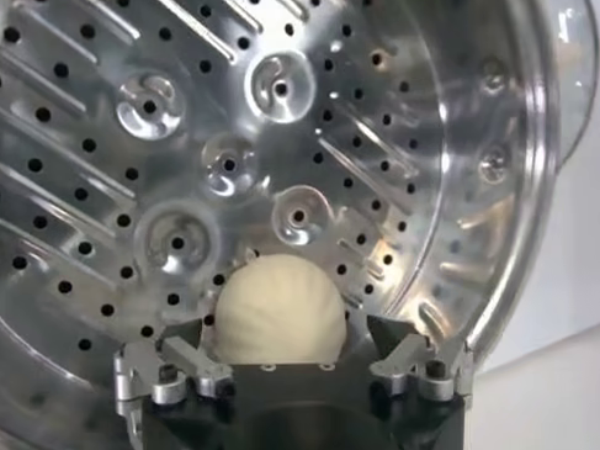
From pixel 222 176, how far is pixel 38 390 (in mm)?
141

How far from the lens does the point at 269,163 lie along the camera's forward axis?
23.2cm

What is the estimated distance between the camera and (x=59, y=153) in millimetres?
194

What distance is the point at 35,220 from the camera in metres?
0.19

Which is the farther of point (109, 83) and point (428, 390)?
point (109, 83)

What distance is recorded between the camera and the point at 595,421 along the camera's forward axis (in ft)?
1.36

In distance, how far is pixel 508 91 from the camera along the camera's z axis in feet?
0.71

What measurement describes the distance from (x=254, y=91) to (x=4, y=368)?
0.18 metres

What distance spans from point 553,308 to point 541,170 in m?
0.41

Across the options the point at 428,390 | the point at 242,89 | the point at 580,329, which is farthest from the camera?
the point at 580,329

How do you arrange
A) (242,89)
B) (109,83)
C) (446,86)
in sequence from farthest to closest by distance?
(446,86), (242,89), (109,83)

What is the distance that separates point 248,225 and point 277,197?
23 millimetres

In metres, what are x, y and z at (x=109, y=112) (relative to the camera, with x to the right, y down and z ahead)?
(-0.097, -0.057, 0.199)

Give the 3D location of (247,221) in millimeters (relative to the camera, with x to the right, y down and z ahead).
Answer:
(-31, -2, 232)

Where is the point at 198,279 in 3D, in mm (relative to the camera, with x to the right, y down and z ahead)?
(-58, 31, 227)

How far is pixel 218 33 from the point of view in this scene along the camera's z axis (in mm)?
213

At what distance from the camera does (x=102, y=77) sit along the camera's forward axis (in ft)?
0.64

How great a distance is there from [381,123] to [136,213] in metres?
0.15

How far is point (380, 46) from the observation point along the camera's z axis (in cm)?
24.6

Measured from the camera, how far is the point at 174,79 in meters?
0.21

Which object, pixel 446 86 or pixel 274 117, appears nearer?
pixel 274 117

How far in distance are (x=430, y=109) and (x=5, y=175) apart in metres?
0.24

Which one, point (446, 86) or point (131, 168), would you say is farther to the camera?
point (446, 86)
